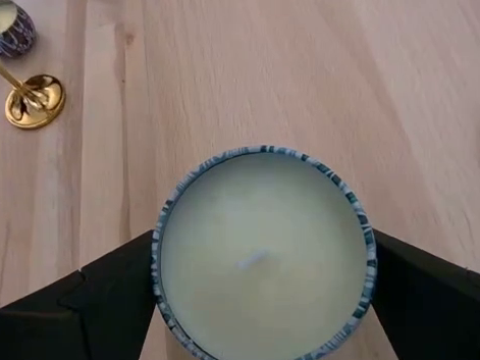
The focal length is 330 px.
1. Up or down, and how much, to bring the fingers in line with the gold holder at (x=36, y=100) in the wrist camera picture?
2.0cm up in the tool frame.
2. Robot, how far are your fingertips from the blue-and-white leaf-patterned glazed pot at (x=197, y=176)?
Around 3.1cm to the blue-and-white leaf-patterned glazed pot at (x=197, y=176).
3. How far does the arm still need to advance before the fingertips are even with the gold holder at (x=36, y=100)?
Approximately 25.4cm.
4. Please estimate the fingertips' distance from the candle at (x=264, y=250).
Close to 1.5cm.
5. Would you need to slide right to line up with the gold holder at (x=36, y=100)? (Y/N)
N
